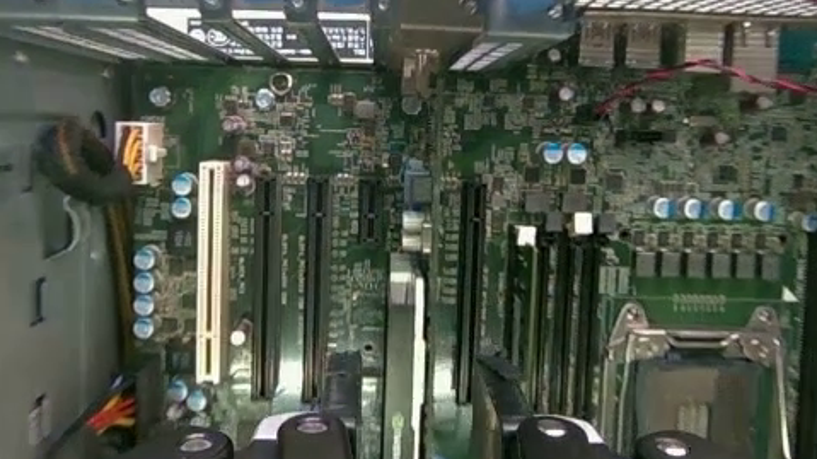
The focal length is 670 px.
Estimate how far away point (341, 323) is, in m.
0.271
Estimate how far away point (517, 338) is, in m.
0.270
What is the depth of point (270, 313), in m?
0.265
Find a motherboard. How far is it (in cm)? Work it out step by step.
Pixel: (601, 229)
Opposite edges: (135, 300), (807, 295)
Size in the image = sqrt((807 - 135)**2 + (300 - 295)**2) = 672 px
True size ~ 27.2 cm
Distance = focal length * true size / size in the image = 670 * 27.2 / 672 = 27.1 cm
